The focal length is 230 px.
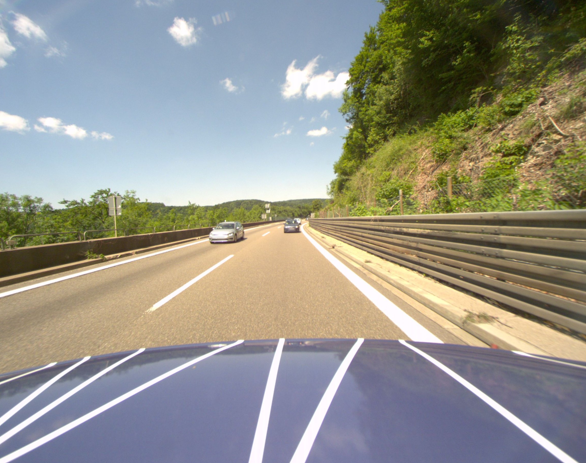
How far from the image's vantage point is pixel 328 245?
12952 mm

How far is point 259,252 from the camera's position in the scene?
37.8 ft

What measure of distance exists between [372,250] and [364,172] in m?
14.0

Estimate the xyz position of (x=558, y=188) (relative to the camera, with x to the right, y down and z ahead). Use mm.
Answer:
(5797, -948, 5372)

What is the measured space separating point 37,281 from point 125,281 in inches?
98.7

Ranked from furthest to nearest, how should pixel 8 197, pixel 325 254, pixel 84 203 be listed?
pixel 84 203, pixel 8 197, pixel 325 254

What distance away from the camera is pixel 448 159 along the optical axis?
33.9 ft

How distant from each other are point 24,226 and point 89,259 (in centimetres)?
2145

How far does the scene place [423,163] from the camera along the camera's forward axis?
1272 centimetres

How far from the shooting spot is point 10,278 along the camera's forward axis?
631 cm

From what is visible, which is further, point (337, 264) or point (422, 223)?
point (337, 264)

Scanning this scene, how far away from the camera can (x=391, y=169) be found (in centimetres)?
1482

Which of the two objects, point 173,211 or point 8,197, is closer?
point 8,197

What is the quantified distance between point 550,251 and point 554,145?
5353 mm

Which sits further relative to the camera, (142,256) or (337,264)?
(142,256)

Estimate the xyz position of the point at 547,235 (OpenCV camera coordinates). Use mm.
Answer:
(2782, 39, 2706)

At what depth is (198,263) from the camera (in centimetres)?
916

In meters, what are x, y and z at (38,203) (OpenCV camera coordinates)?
(-22.53, -2.49, 19.36)

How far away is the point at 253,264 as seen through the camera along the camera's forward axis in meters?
8.55

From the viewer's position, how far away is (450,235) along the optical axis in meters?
4.22

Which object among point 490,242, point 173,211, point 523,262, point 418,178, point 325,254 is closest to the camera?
point 523,262

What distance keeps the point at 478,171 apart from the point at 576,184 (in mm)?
3843

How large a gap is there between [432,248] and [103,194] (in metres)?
28.4
